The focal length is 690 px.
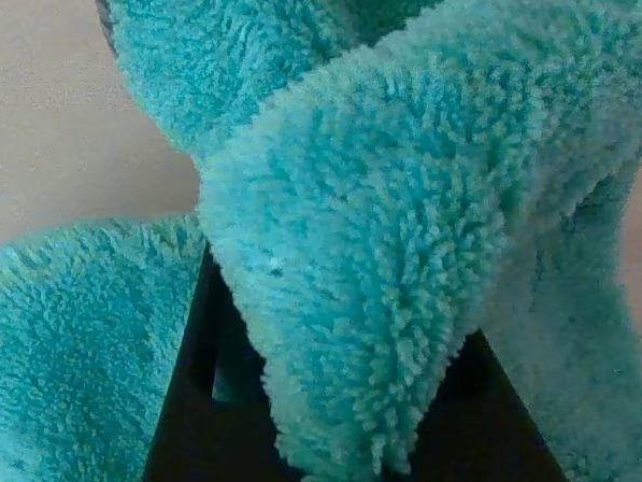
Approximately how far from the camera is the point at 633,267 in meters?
0.178

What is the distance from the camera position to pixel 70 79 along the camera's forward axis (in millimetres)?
161

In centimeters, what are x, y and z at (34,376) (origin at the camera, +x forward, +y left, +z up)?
(11.9, 5.1, -2.4)

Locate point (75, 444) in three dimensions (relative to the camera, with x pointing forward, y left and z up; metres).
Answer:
(0.117, 0.043, -0.035)

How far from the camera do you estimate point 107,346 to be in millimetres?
123

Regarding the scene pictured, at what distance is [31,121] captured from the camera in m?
0.155

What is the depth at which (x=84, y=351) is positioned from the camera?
12.2 cm

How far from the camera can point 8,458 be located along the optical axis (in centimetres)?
11.5

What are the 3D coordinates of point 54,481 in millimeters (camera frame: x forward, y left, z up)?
(114, 45, -41)

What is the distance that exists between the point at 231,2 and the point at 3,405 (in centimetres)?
7.9

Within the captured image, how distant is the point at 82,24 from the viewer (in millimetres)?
168

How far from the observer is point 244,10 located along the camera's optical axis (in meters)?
0.097

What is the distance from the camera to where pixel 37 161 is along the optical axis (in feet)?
0.496
